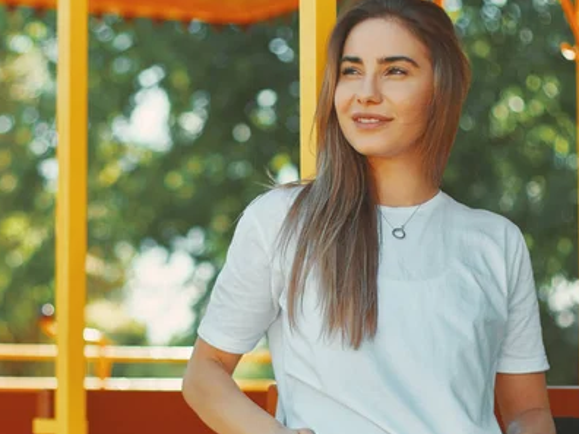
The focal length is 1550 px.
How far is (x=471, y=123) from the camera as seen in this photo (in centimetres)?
1289

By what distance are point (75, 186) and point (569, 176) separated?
893cm

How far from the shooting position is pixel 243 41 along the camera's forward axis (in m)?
13.1

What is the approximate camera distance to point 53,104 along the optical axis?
51.0 feet

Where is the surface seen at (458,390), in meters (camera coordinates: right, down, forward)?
(0.24, 0.25, 2.24)

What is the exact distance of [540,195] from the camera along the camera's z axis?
41.8 feet

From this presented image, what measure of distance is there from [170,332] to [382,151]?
19.3m

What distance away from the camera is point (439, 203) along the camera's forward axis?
2.44m

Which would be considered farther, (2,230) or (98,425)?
(2,230)

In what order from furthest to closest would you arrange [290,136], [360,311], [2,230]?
[2,230], [290,136], [360,311]

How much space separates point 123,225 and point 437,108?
40.2 feet

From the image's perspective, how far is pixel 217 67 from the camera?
1330 centimetres

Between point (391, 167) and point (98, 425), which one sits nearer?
point (391, 167)

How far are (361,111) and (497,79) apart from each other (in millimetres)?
10909

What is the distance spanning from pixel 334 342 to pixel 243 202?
443 inches

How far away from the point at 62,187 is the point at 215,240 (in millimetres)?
10084

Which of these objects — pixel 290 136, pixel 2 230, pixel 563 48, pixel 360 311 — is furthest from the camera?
pixel 2 230

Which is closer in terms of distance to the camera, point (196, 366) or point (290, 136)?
point (196, 366)

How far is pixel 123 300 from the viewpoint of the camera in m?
21.9

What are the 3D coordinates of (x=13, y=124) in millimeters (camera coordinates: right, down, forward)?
(-3364, -1125, 18822)

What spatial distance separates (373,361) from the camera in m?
2.24

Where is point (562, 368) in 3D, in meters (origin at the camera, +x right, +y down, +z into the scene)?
(2.36, 1.32, 13.45)

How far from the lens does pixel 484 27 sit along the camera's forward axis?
42.7ft
